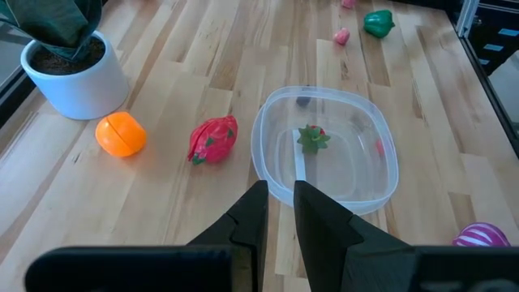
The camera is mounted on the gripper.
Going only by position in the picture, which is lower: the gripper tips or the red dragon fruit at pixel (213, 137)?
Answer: The gripper tips.
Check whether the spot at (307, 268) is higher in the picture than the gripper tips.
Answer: No.
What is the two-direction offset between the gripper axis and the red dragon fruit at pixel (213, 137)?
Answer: Left by 2.6 inches, then down by 1.4 inches.
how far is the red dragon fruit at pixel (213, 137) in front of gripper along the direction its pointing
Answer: About 7.5 inches.
